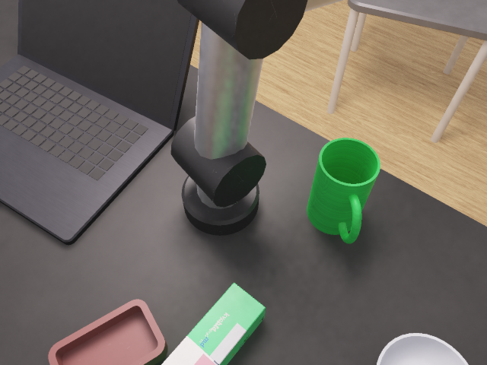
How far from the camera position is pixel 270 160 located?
2.082ft

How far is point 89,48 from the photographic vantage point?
67.0cm

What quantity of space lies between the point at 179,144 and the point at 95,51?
0.28m

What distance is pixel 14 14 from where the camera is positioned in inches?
32.59

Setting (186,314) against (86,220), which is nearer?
(186,314)

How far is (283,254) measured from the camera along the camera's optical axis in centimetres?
55.1

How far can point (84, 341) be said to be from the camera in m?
0.48

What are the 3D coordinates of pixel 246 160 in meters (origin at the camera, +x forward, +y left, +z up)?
(0.468, -0.003, 0.023)

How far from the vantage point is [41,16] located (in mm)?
693

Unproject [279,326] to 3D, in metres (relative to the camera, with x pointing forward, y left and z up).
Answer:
(0.500, -0.041, -0.165)

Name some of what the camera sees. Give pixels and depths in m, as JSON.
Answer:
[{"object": "tray", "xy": [114, 340], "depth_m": 0.488}]

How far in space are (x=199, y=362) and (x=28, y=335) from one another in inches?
8.08

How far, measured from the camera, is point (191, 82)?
72.5 cm

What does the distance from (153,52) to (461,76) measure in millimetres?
1520

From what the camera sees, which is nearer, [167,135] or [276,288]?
[276,288]

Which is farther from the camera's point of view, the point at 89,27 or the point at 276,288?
the point at 89,27

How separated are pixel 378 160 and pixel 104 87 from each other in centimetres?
43.3

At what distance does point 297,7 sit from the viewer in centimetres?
35.4
